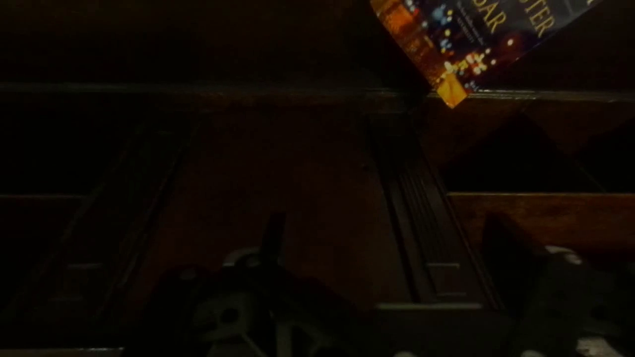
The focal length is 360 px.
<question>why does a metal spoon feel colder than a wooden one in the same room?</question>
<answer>metal conducts heat away from your hand faster than wood does.</answer>
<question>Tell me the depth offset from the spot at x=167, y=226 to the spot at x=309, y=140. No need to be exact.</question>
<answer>~8 centimetres</answer>
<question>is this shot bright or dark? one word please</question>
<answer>dark</answer>
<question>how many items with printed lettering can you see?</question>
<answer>just one</answer>
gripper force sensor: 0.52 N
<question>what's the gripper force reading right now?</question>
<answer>0.52 N</answer>
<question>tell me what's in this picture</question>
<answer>a dim view of brown wooden furniture with part of a colorful printed cover at the top right and dark gripper parts along the bottom.</answer>
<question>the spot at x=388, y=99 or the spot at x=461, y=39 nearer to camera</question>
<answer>the spot at x=461, y=39</answer>
